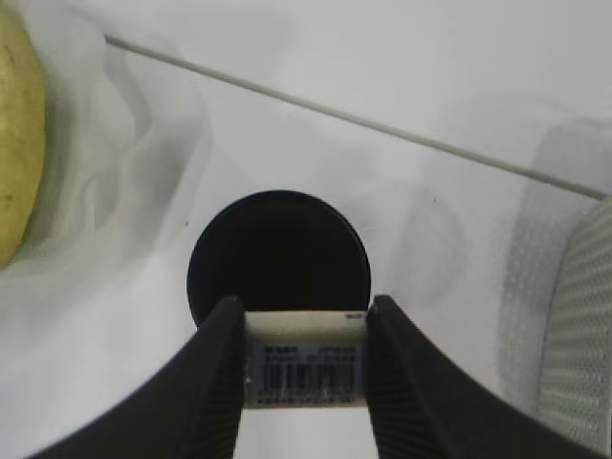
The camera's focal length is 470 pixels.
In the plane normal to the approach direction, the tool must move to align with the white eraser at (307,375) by 1 millimeter to the right and 9 millimeters down.
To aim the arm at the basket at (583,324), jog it 151 millimeters to the right and 86 millimeters down.
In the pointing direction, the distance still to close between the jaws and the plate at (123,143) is 198 millimeters.
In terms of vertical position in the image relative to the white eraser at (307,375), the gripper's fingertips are further up.
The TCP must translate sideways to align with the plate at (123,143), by 112 millimeters to the left.
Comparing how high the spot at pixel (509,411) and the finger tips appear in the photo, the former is lower.
